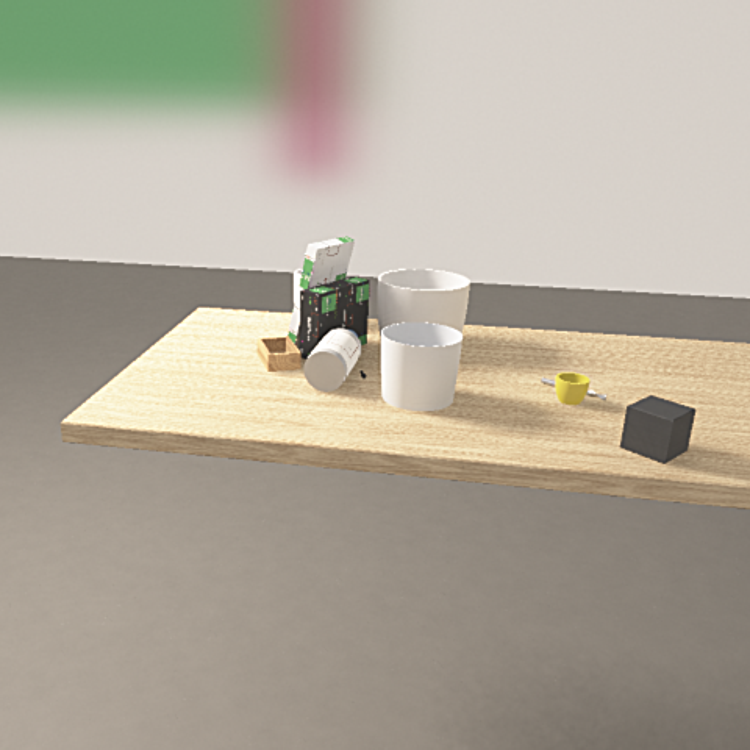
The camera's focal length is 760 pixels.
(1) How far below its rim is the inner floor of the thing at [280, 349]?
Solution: 23 millimeters.
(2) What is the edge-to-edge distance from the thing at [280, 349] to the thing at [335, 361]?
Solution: 27 millimeters.
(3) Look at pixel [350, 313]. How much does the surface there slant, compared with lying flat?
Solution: 90°.
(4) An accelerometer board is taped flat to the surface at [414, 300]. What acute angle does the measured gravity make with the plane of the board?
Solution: 1°.
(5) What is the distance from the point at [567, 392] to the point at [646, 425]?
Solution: 161 millimeters.
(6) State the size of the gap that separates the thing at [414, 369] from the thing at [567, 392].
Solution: 141 millimeters.
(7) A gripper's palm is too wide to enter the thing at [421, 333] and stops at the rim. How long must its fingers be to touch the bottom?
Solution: 94 millimeters.
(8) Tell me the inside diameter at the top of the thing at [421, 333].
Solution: 111 millimeters.
